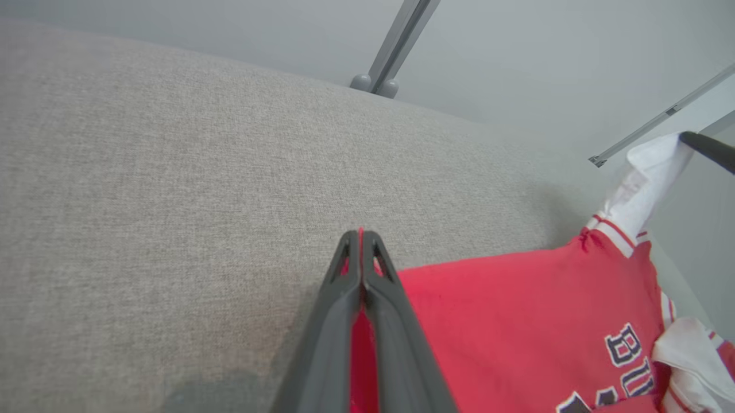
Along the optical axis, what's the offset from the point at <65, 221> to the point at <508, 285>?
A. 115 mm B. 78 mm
B. 78 mm
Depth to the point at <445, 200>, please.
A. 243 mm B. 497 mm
A. 243 mm
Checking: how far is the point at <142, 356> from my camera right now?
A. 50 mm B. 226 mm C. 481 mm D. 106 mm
D. 106 mm
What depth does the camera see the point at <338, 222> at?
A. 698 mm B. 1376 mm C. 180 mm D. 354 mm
C. 180 mm
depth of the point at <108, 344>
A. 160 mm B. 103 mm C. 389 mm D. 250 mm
B. 103 mm
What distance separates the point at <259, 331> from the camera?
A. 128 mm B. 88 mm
A. 128 mm
